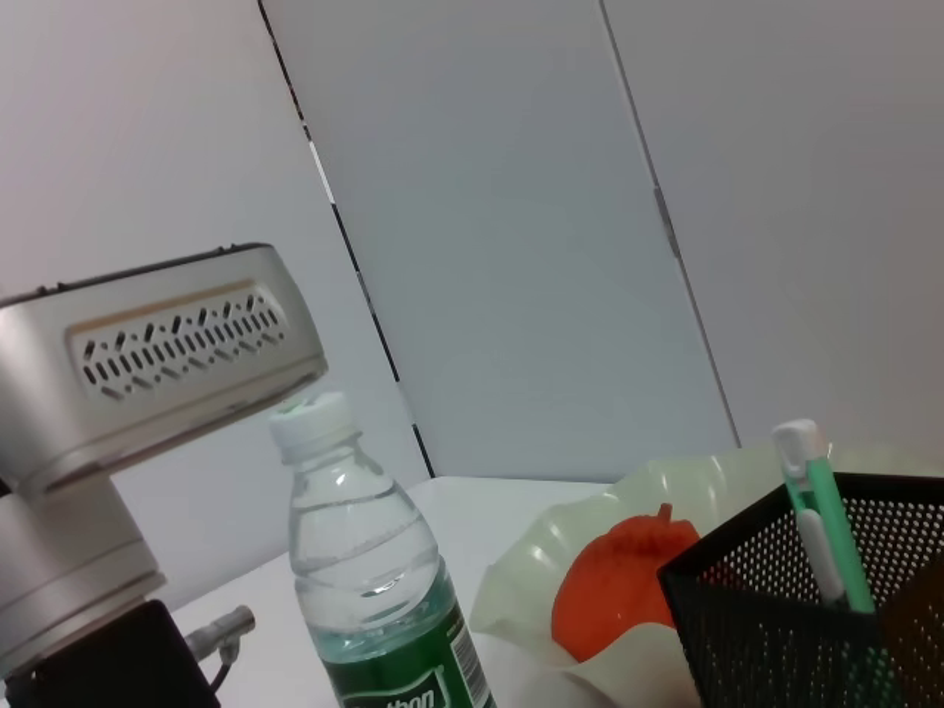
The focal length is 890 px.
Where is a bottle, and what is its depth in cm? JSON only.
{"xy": [381, 612], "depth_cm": 33.5}
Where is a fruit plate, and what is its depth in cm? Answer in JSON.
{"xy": [640, 670], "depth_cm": 33.7}
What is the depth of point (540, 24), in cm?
59.8
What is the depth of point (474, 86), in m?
0.669
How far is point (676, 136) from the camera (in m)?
0.547
